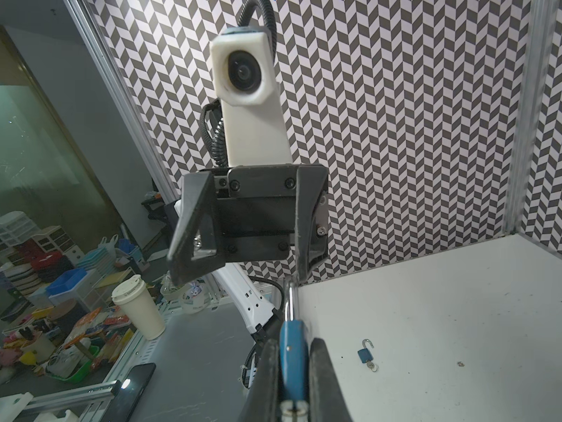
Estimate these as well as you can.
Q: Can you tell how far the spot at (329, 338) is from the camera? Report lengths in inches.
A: 22.2 in
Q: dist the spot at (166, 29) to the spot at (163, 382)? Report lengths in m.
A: 0.799 m
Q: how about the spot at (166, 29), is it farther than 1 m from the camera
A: no
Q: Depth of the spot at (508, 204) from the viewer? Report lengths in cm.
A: 69.1 cm
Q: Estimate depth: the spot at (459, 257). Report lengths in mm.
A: 672 mm
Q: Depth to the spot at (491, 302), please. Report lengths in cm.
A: 52.5 cm
